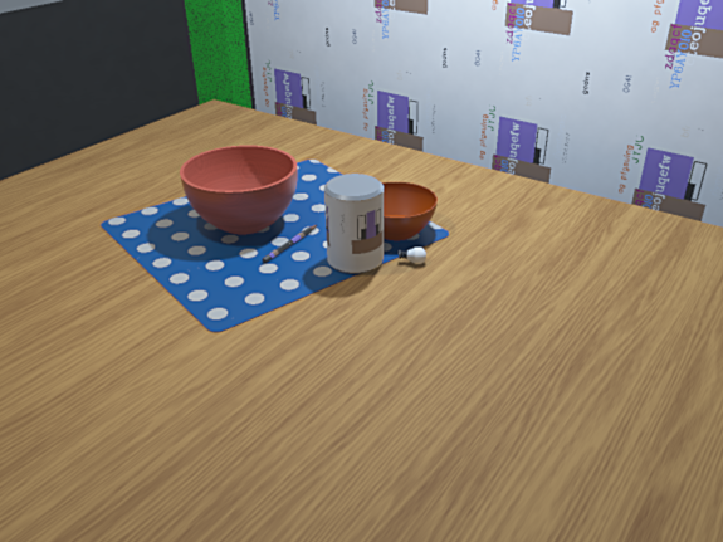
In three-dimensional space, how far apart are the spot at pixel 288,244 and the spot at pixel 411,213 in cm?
About 19 cm
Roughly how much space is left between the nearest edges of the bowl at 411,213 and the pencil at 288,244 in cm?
About 7 cm
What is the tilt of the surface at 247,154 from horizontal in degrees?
About 87°
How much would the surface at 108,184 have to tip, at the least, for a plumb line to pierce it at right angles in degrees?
About 0°
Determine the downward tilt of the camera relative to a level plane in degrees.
About 32°
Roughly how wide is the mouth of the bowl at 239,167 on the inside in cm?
About 15 cm
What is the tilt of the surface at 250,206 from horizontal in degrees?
About 80°
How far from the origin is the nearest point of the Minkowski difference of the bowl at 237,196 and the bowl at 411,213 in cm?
About 9 cm
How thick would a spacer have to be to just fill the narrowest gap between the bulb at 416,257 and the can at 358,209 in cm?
About 2 cm
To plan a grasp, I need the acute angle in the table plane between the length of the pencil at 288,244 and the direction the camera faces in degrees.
About 34°
